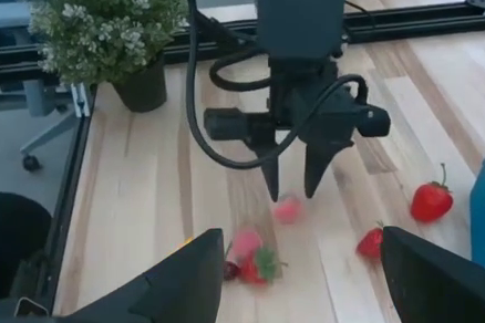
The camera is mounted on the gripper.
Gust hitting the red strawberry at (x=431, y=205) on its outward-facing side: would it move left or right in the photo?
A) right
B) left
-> B
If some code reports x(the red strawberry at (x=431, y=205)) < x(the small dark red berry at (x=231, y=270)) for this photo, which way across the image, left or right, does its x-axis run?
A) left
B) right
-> A
